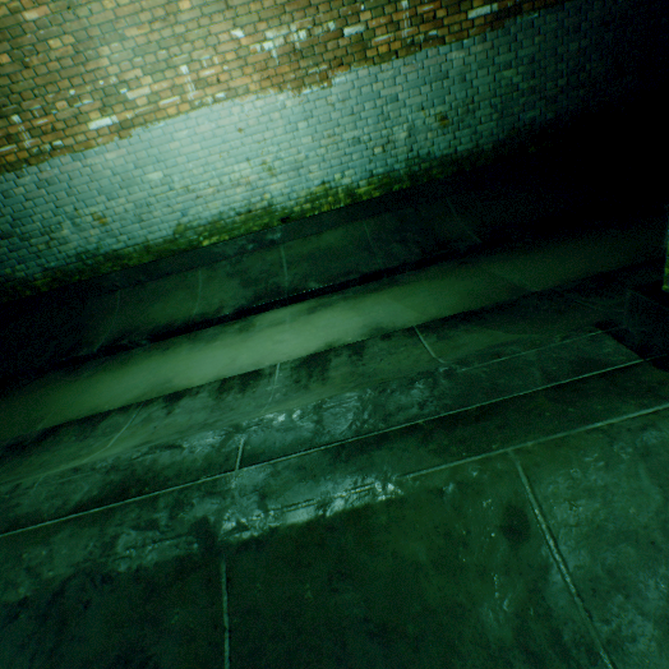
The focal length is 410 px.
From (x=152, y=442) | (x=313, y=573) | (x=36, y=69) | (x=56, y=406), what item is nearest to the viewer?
(x=313, y=573)

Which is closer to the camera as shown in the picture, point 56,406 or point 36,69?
point 56,406

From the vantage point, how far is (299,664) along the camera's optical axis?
1.39m

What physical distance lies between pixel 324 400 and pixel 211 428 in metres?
0.77

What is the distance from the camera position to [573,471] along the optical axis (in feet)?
5.04

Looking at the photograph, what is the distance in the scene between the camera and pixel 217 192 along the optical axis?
5.99 metres

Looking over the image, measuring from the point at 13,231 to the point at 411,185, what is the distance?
18.7 feet

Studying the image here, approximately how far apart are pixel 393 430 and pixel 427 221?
4481 mm

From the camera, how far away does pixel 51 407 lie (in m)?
4.48

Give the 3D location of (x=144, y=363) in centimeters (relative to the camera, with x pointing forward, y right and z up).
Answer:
(486, -218, -35)

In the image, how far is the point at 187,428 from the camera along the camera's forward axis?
293 centimetres

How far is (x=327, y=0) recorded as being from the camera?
5055 mm

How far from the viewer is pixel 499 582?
139 cm

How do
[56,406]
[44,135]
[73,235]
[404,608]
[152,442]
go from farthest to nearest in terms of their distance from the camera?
[73,235], [44,135], [56,406], [152,442], [404,608]

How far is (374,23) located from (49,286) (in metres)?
5.85

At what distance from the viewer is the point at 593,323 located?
2345 mm

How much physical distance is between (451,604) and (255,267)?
5.24m

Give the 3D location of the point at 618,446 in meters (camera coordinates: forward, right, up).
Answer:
(1.55, 1.14, -0.45)

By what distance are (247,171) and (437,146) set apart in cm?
272

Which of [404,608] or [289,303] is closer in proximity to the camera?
[404,608]

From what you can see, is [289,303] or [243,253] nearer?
[289,303]

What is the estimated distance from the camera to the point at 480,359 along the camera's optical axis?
2286mm

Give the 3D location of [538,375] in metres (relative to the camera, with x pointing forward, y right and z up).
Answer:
(2.02, 1.05, -0.22)
